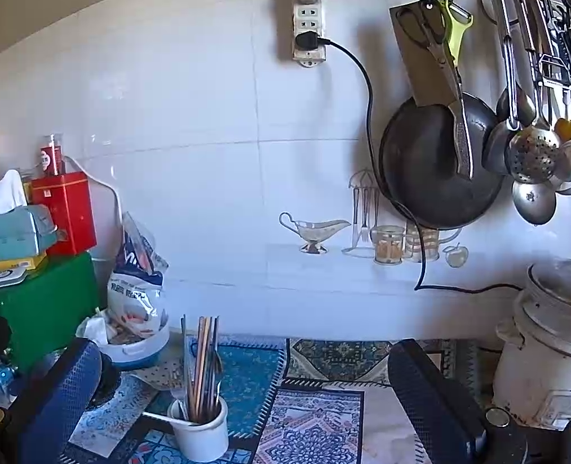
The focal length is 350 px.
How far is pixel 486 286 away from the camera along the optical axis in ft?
2.01

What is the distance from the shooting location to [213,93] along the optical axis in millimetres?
621

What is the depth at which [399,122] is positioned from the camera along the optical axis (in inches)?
20.20

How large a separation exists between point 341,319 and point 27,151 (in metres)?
0.91

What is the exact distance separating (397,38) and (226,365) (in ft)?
2.36

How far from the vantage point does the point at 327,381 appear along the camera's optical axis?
0.66 meters

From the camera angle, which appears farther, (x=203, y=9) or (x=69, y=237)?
(x=69, y=237)

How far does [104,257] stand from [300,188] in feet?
1.68

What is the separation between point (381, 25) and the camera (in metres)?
0.53

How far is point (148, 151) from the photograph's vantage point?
678 millimetres

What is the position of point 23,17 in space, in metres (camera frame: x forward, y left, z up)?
(0.528, 0.592, 0.524)

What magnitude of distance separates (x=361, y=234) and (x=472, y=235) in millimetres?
222

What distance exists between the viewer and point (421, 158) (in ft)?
1.67

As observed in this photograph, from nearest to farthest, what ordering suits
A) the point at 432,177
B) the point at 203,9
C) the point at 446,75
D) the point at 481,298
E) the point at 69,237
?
the point at 446,75 → the point at 432,177 → the point at 203,9 → the point at 481,298 → the point at 69,237

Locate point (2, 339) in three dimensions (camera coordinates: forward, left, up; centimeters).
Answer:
(11.0, 12.2, -4.7)

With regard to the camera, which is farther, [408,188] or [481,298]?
[481,298]

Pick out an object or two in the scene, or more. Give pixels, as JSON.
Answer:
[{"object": "white rice cooker", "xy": [562, 353]}]

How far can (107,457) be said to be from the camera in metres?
0.43
